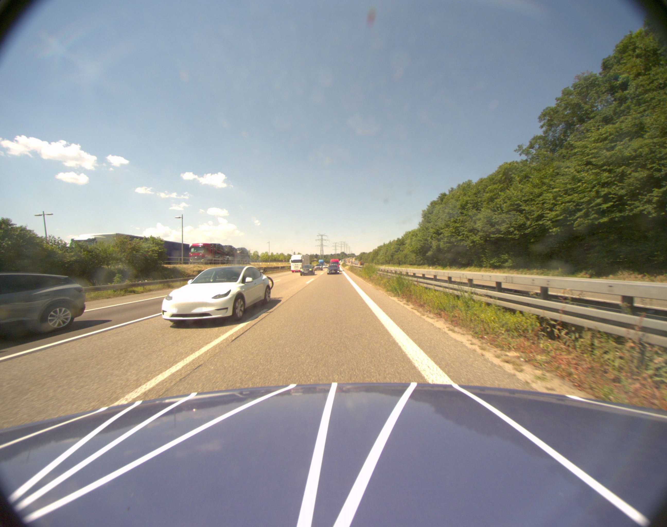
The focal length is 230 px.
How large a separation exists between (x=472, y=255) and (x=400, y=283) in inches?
1655

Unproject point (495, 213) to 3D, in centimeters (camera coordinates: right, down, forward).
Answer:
(2461, -801, 3583)

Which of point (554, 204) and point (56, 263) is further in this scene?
point (554, 204)

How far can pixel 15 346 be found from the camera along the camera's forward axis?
5.48 m

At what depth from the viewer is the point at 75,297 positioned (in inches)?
264

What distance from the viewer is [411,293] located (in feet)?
34.3

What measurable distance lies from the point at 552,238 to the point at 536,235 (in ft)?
9.18

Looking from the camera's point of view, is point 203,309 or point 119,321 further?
point 119,321

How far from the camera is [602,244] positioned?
902 inches

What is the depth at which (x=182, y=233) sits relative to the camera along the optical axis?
29301mm

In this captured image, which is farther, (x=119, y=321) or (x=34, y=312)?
(x=119, y=321)

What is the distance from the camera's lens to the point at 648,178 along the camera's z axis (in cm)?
1785

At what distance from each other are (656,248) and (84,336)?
34.7m

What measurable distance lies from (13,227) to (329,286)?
17.8 m

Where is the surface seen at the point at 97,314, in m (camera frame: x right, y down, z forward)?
(-9.30, 1.91, 9.17)

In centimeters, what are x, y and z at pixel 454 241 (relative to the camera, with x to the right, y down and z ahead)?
(2575, -524, 5062)

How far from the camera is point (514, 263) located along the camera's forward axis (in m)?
34.2

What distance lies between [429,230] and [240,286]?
57714 mm

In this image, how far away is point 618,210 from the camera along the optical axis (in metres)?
19.9

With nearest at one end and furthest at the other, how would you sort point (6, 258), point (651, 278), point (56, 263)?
point (6, 258), point (56, 263), point (651, 278)

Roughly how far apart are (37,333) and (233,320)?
4940 mm

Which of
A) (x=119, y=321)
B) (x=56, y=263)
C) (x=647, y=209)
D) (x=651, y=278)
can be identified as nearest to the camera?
(x=119, y=321)

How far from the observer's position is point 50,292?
6.21 meters
